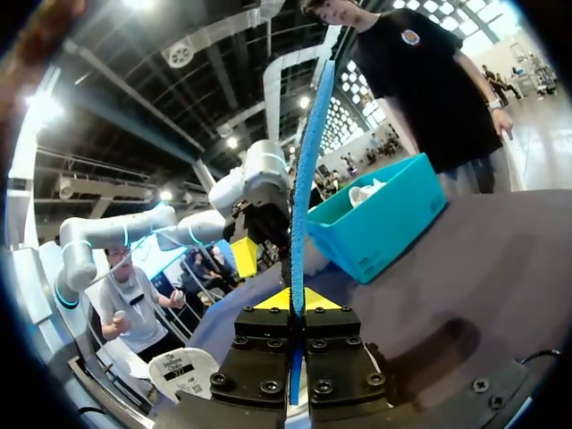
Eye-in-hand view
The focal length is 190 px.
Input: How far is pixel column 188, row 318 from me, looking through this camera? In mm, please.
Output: 2383mm
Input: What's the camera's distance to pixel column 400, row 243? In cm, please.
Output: 34.0cm
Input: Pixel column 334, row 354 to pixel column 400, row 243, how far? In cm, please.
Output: 33.9cm
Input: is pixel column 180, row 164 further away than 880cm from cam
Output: No
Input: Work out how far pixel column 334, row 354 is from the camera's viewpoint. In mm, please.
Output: 60mm
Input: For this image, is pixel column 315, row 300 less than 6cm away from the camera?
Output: No
